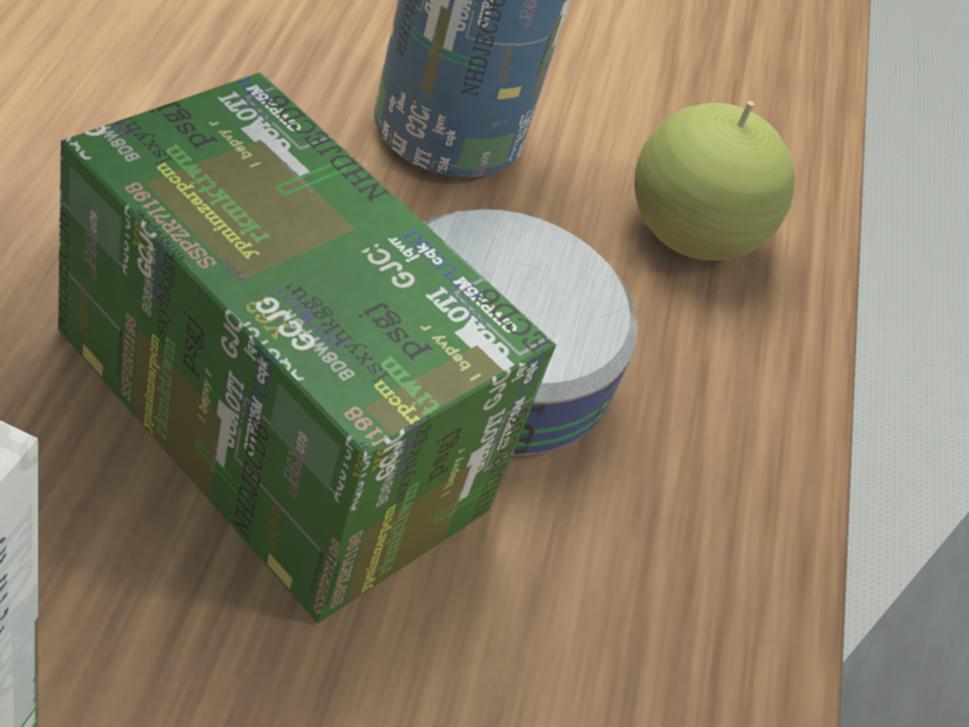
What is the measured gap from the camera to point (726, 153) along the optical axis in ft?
1.619

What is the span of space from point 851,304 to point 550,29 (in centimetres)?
16.0

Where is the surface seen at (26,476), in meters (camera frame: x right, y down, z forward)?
(-0.061, 0.015, 0.185)

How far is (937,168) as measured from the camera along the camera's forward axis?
227.7 cm

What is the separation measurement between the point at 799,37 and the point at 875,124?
1.756 metres

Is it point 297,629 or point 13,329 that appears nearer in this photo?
point 297,629

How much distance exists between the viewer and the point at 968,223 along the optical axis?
86.39 inches

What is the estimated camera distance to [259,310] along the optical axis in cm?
35.4

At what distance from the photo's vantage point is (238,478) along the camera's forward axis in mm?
386

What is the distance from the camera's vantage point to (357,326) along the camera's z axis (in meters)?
0.359

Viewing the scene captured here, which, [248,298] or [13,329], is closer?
[248,298]

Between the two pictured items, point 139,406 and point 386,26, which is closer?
point 139,406

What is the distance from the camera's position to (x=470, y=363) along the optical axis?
35.9 cm

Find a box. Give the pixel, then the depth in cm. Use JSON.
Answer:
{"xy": [291, 335], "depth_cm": 35.1}

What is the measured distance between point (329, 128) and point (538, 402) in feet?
0.556

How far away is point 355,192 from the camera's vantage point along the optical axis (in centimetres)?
39.3

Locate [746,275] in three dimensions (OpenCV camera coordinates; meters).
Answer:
(0.101, -0.034, 0.533)

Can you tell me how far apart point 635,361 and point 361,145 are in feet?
0.449
